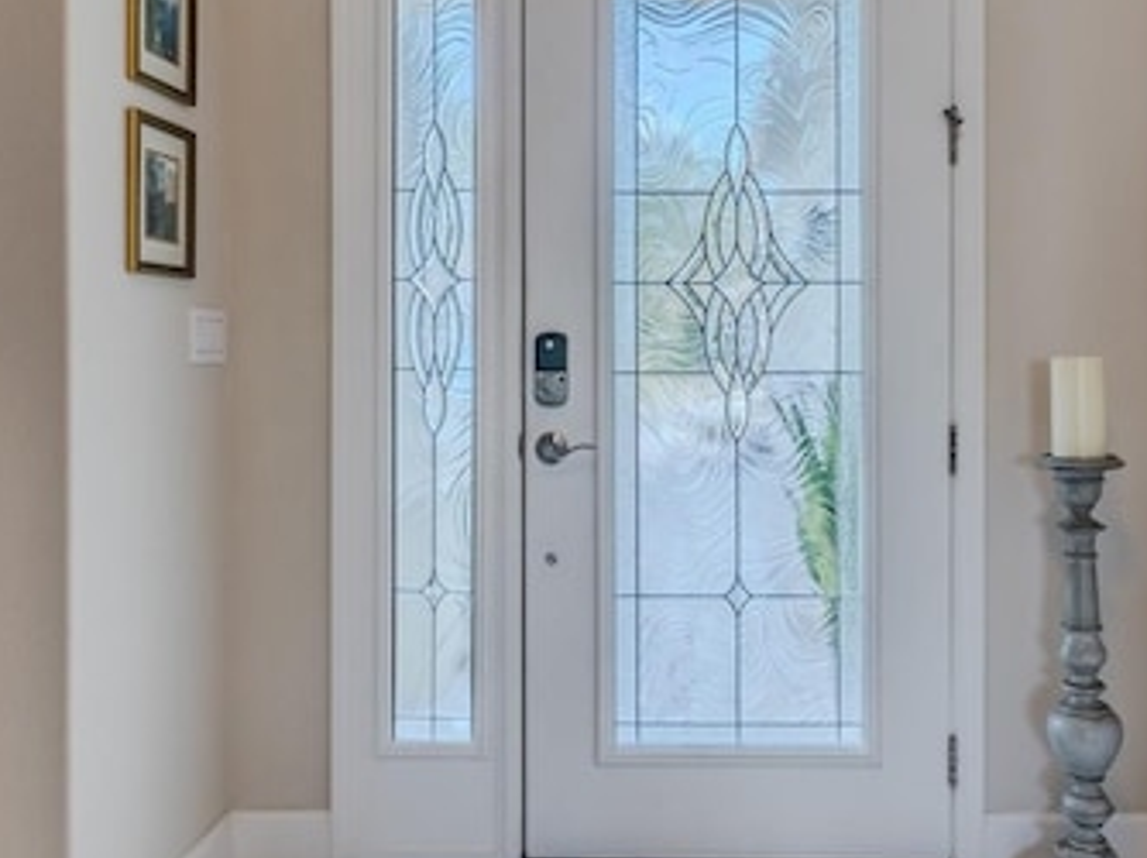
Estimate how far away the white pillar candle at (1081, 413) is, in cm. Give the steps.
Edges: (1076, 356), (1078, 459)
Actual size: about 19.7 cm
Size in pixels = sqrt((1078 - 1076)^2 + (459 - 356)^2) = 103 px
Focal length: about 1070 px
Depth = focal length * actual size / size in pixels = 1070 * 19.7 / 103 = 204.7 cm
